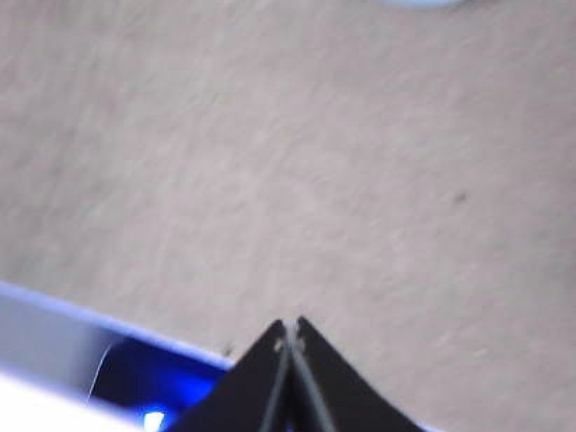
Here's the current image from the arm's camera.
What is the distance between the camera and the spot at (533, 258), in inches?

13.8 inches

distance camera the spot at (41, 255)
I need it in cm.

41.4 centimetres

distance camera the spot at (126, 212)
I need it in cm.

40.6 centimetres

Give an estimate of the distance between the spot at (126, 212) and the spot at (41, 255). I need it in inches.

2.5 inches

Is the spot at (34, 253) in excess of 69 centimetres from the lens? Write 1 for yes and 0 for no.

0

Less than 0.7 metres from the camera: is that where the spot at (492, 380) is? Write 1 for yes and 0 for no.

1

